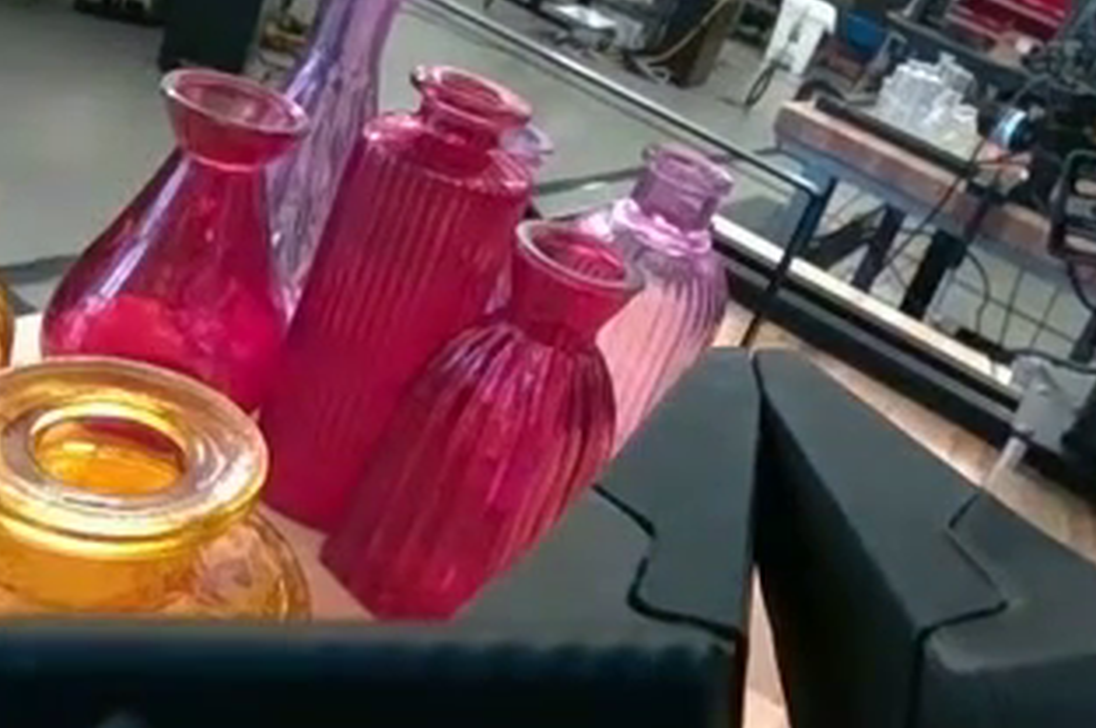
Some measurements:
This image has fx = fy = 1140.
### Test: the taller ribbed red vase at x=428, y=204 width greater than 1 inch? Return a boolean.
true

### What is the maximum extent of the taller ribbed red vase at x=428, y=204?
5.3 inches

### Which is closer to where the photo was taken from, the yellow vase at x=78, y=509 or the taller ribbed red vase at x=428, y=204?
the yellow vase

